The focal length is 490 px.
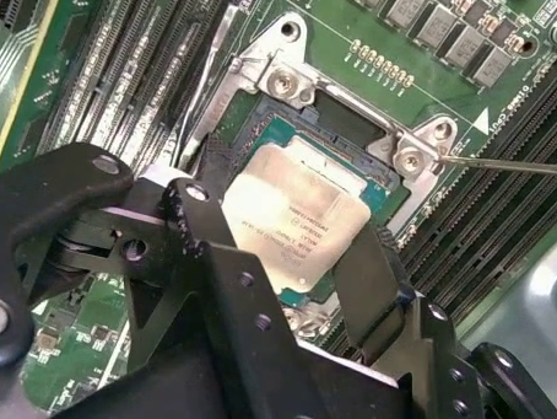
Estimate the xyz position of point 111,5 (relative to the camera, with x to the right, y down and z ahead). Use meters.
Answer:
(-0.046, -0.056, 0.133)

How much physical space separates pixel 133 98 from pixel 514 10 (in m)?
0.113

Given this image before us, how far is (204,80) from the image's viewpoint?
14.4cm

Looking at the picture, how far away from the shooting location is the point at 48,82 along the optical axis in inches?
4.89

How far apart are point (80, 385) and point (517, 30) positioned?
0.658 feet

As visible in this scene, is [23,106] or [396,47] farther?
[396,47]

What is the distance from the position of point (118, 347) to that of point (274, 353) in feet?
0.433

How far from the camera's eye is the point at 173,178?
0.384 ft

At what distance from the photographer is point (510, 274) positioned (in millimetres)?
181

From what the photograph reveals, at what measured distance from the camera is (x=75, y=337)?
182 mm

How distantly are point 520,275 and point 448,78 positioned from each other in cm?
8.2

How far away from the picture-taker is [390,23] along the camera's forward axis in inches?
5.52

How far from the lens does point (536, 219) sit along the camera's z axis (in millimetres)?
172

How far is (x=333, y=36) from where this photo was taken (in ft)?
0.464

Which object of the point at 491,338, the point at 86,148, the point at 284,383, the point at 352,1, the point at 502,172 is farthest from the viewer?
the point at 491,338

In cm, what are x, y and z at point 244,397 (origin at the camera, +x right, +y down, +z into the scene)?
(-0.5, 2.6, 6.6)

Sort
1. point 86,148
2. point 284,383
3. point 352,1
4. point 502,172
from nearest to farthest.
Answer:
point 284,383 → point 86,148 → point 352,1 → point 502,172

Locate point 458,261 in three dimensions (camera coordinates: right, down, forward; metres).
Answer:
(0.064, 0.019, 0.176)

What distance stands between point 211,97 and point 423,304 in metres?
0.083

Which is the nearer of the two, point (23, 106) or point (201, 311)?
point (201, 311)

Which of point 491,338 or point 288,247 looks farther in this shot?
point 491,338

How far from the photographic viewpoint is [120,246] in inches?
4.15

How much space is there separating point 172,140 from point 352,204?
0.194 feet
